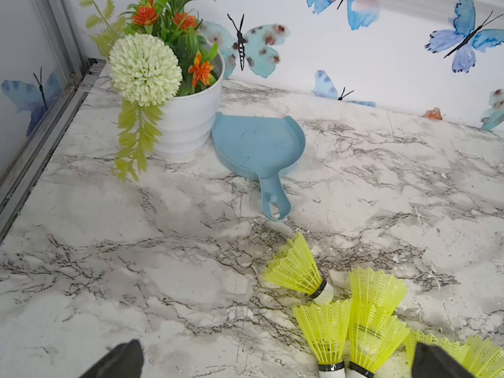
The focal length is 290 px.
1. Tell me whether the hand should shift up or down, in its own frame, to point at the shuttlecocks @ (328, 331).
It's down in the gripper's frame.
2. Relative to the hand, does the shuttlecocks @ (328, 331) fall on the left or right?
That's right.
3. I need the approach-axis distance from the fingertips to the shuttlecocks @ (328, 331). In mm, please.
136 millimetres along the approach axis.
